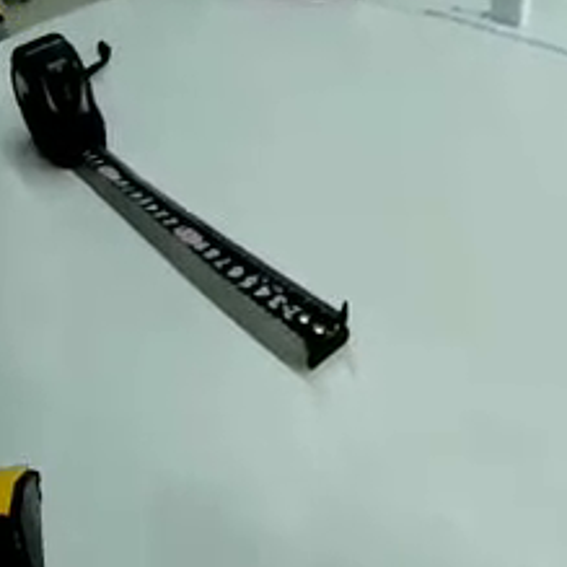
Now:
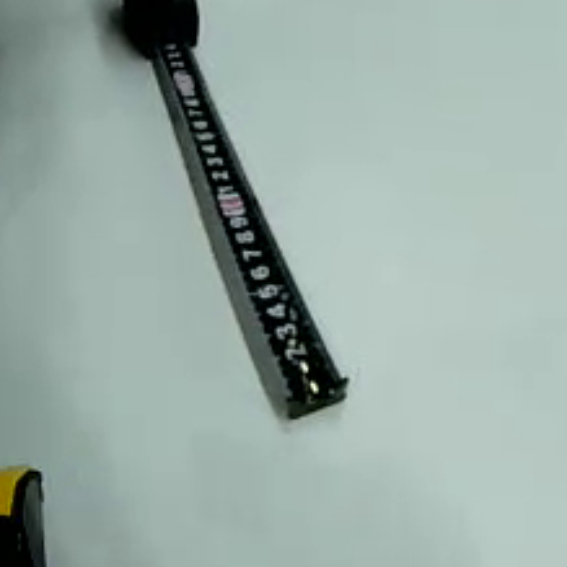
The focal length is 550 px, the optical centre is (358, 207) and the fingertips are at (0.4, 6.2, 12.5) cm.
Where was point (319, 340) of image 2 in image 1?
[308, 295]
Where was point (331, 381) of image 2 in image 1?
[332, 318]
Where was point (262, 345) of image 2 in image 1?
[260, 317]
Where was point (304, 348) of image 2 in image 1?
[298, 306]
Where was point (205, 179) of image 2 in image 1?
[160, 228]
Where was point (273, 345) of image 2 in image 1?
[271, 313]
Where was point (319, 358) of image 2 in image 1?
[315, 307]
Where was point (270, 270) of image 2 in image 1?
[244, 267]
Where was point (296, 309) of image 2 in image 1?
[279, 284]
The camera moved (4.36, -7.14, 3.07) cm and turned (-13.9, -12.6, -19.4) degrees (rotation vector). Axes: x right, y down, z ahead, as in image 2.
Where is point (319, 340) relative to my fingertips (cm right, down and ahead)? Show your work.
In image 1: (308, 295)
Lens distortion: small
With the camera's turn undone = (308, 295) rotated by (13.9, 12.6, 19.4) degrees = (424, 162)
Disparity in y = 162 - 340 = -178 px
Pixels from centre = 162 - 207 = -45 px
Depth = (focal length * move down - pixels from centre * move ahead) / disparity = (550 * (-7.14) - (-45) * 3.07) / (-178) = (-3927 - (-138.15)) / (-178) = -3788.85 / (-178) = 21.3 cm
Right of the camera = (x - centre x) * depth / focal length = (319 - 358) * 21.3 / 550 = -1.5 cm
Down from the camera = (y - centre y) * depth / focal length = (340 - 207) * 21.3 / 550 = 5.2 cm
From the fingertips = (right, down, depth) - fingertips = (-1.5, 5.2, 21.3) - (0.4, 6.2, 12.5) = (-1.9, -1.0, 8.8) cm
Would the fingertips close on that exact spot? no
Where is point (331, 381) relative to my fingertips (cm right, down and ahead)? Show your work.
In image 1: (332, 318)
Lens distortion: small
With the camera's turn undone = (332, 318) rotated by (13.9, 12.6, 19.4) degrees = (439, 191)
Disparity in y = 191 - 381 = -190 px
Pixels from centre = 191 - 207 = -16 px
Depth = (focal length * move down - pixels from centre * move ahead) / disparity = (550 * (-7.14) - (-16) * 3.07) / (-190) = (-3927 - (-49.12)) / (-190) = -3877.88 / (-190) = 20.4 cm
Right of the camera ≈ -1.0 cm
Down from the camera ≈ 6.7 cm
From the fingertips = (right, down, depth) - fingertips = (-1.0, 6.7, 20.4) - (0.4, 6.2, 12.5) = (-1.4, 0.5, 7.9) cm
Would the fingertips close on that exact spot? no
